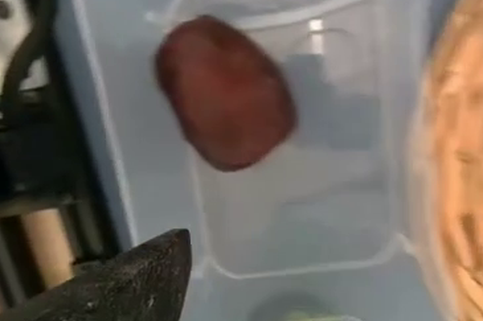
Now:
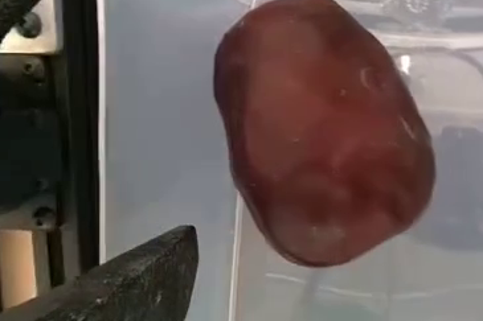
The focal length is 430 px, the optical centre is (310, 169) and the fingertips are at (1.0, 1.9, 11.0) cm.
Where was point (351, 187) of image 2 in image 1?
[248, 120]
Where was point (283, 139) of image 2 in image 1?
[204, 104]
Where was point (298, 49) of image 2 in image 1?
[200, 51]
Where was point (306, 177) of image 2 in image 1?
[221, 122]
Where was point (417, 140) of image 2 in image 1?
[280, 86]
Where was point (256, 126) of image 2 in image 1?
[187, 100]
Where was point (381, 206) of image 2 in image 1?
[268, 125]
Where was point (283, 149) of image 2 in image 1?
[205, 110]
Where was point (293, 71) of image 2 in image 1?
[200, 65]
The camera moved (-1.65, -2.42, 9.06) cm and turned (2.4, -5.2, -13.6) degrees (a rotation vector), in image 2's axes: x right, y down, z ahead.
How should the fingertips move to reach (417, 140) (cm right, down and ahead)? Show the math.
Same point in image 1: (280, 86)
Lens distortion: small
With the camera's turn undone = (280, 86) rotated by (-2.4, 5.2, 13.6) degrees = (337, 104)
Disparity in x = 337 - 417 = -80 px
Pixels from centre = 337 - 310 = 27 px
Depth = (focal length × move right - pixels from centre × move ahead) / disparity = (430 × (-1.65) - 27 × 9.06) / (-80) = (-709.5 - 244.62) / (-80) = -954.12 / (-80) = 11.9 cm
Right of the camera = (x - centre x) × depth / focal length = (417 - 310) × 11.9 / 430 = 3.0 cm
Down from the camera = (y - centre y) × depth / focal length = (140 - 169) × 11.9 / 430 = -0.8 cm
From the fingertips = (right, down, depth) - fingertips = (3.0, -0.8, 11.9) - (1.0, 1.9, 11.0) = (2.0, -2.7, 0.9) cm
Would closing now pinch that exact spot? no
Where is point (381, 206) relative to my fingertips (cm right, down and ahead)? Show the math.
Same point in image 1: (268, 125)
Lens distortion: small
With the camera's turn undone = (268, 125) rotated by (-2.4, 5.2, 13.6) degrees = (316, 139)
Disparity in y = 139 - 206 = -67 px
Pixels from centre = 139 - 169 = -30 px
Depth = (focal length × move down - pixels from centre × move ahead) / disparity = (430 × (-2.42) - (-30) × 9.06) / (-67) = (-1040.6 - (-271.8)) / (-67) = -768.8 / (-67) = 11.5 cm
Right of the camera = (x - centre x) × depth / focal length = (381 - 310) × 11.5 / 430 = 1.9 cm
Down from the camera = (y - centre y) × depth / focal length = (206 - 169) × 11.5 / 430 = 1.0 cm
From the fingertips = (right, down, depth) - fingertips = (1.9, 1.0, 11.5) - (1.0, 1.9, 11.0) = (0.9, -0.9, 0.5) cm
Would closing now pinch that exact spot? maybe
